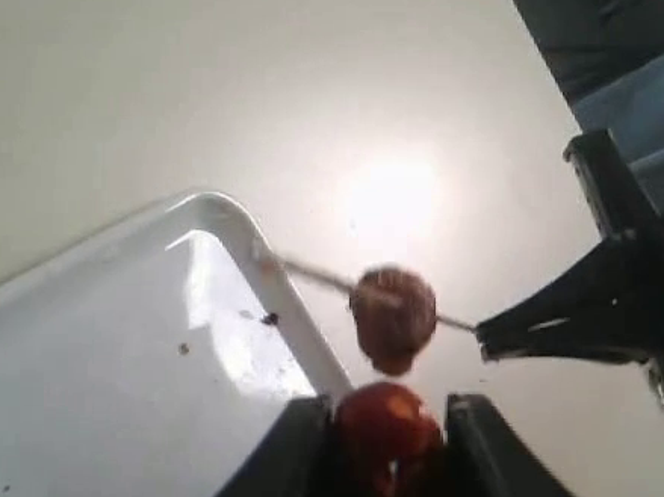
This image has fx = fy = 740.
For the surface at (637, 432) versus the surface at (321, 370), closer to the camera is the surface at (321, 370).
Between the surface at (620, 108) and the surface at (496, 171), the one that comes first in depth is the surface at (496, 171).
Of the surface at (103, 182) and the surface at (557, 257), the one with the larger depth is the surface at (557, 257).
From where the picture was taken, the surface at (35, 44) is about 35.0 cm away.
The direct distance between the surface at (35, 44) and the surface at (103, 182) works out to 6.9 cm.
Measured in 3D, the distance from the surface at (496, 171) to the surface at (557, 257) is 10.5 cm.
The real-world distance between the surface at (321, 370) and the surface at (637, 432) is approximately 42.2 cm.
